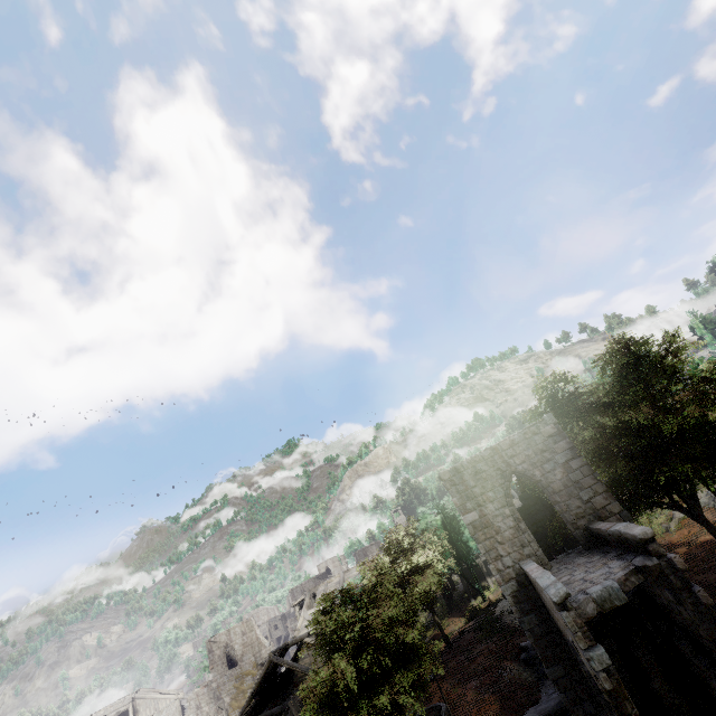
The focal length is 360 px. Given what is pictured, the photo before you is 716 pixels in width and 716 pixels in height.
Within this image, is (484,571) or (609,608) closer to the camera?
(609,608)

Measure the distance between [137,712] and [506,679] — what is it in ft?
186

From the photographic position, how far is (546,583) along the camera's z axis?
10203 mm

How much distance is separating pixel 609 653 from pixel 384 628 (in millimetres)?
8361

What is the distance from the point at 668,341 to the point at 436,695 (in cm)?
2280

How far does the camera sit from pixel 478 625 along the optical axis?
25.0m

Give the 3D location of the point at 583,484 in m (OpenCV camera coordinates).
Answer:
(9.75, 5.49, 15.48)

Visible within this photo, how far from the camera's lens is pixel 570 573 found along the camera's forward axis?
1286cm

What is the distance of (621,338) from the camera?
17.6m

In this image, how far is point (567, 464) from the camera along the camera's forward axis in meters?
16.0

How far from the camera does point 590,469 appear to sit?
51.3ft

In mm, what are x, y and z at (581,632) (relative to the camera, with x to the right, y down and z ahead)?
(5850, 7198, 9383)

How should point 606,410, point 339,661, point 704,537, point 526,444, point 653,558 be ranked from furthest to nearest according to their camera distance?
point 704,537, point 526,444, point 606,410, point 339,661, point 653,558

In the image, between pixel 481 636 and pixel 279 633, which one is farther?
pixel 279 633

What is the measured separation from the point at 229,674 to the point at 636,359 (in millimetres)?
56871

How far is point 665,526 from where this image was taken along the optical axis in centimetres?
2341

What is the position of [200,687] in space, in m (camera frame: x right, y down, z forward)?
(-20.32, 42.59, 46.28)

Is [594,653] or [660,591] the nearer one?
[594,653]

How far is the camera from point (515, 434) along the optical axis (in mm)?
17016

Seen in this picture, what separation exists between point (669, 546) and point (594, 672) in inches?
712

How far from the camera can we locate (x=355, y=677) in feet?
46.2

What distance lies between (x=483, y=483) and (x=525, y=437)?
292cm

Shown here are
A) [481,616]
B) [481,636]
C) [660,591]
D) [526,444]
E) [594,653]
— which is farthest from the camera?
[481,616]
